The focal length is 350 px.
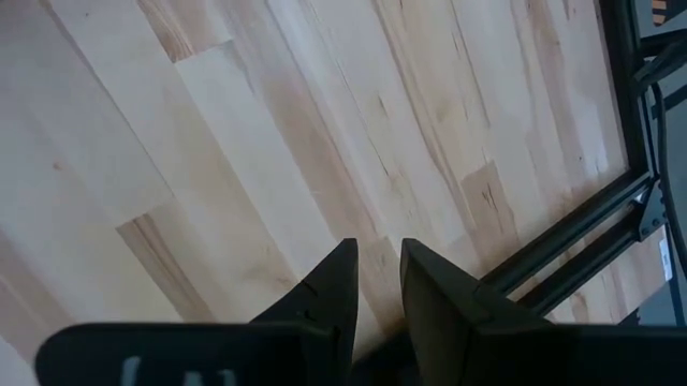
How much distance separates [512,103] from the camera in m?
0.337

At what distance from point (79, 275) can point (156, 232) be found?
53 millimetres

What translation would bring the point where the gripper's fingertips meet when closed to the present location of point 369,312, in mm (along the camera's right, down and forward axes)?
(8, 86, 206)

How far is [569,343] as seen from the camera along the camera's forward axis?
0.040 metres

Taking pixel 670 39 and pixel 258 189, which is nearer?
pixel 258 189

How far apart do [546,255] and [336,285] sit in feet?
1.170

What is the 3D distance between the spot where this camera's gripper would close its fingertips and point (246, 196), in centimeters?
17.6

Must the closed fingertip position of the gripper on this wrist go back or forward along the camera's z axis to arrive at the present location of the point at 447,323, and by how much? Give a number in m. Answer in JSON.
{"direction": "back", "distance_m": 0.035}

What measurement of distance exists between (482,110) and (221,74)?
0.228 metres

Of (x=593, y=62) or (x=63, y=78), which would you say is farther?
(x=593, y=62)

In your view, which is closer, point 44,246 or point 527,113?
point 44,246

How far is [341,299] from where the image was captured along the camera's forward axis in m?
0.070

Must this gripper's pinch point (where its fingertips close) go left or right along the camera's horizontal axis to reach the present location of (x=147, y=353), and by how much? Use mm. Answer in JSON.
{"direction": "left", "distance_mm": 31}

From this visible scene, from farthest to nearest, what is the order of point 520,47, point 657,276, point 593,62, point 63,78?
point 657,276
point 593,62
point 520,47
point 63,78

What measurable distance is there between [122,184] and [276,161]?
0.337 ft

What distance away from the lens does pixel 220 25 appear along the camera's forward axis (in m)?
0.237

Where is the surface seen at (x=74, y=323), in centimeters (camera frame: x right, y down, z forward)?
(-18.4, 8.5, 23.3)

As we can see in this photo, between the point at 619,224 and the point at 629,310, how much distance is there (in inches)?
5.24

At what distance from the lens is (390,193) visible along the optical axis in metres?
0.304

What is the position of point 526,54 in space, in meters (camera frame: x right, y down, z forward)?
(0.170, -0.136, 0.334)

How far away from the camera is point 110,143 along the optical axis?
0.225 meters

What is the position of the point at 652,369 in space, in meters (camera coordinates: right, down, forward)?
(0.032, 0.018, 0.037)

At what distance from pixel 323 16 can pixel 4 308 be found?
0.939 feet

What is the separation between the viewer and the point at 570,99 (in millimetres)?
363

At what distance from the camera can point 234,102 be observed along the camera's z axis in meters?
0.248

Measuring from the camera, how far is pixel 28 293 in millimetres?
221

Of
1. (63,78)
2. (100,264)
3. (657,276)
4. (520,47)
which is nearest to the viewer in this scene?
(63,78)
